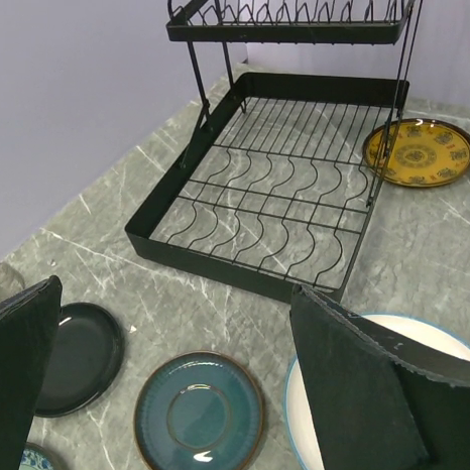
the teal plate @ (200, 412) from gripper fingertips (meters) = 0.323
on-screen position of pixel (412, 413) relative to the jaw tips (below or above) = below
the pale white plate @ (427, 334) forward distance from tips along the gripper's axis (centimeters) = 10.9
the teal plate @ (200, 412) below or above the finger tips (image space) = below
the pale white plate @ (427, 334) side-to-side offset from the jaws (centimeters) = right by 25.1
